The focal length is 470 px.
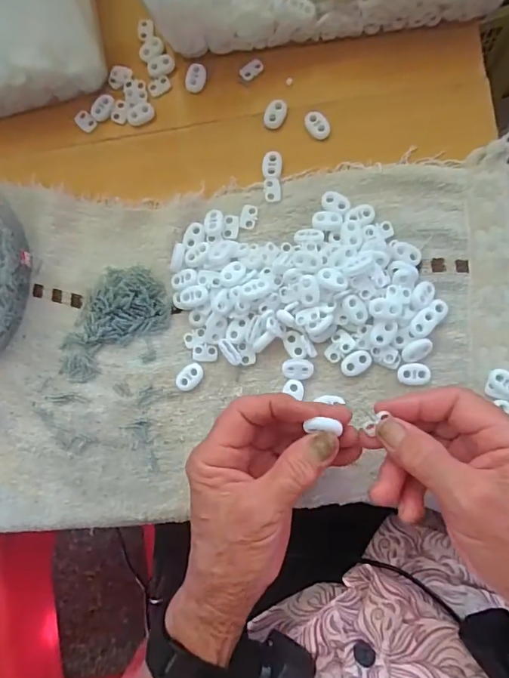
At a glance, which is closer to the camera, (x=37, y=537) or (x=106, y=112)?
(x=106, y=112)

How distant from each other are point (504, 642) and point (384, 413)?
153mm

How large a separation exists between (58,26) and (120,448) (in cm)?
30.9

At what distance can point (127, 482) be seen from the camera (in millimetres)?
354

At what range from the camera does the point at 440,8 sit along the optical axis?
0.344 meters

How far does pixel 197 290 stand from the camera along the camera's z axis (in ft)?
1.128

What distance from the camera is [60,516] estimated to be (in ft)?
1.166

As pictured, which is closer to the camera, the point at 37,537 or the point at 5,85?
the point at 5,85

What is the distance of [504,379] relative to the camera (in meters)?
0.325

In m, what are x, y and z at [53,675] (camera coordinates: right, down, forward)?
(-0.188, 0.314, 0.438)

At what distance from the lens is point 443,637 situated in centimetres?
31.0

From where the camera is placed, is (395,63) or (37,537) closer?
(395,63)

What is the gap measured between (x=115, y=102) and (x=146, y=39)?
0.187 ft

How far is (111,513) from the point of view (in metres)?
0.351

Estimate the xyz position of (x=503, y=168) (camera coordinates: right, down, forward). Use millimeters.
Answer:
(182, -125, 344)

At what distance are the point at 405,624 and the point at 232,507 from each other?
0.153 meters

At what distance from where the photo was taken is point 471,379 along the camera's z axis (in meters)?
0.333

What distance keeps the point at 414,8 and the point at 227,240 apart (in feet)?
0.710

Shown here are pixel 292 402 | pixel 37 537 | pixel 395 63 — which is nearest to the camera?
pixel 292 402

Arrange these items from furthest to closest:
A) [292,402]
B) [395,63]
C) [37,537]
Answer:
[37,537] > [395,63] > [292,402]

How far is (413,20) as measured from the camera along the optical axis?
1.150 feet

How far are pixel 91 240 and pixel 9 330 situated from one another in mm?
95

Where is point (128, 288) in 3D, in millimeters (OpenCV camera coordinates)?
(-95, -38, 356)
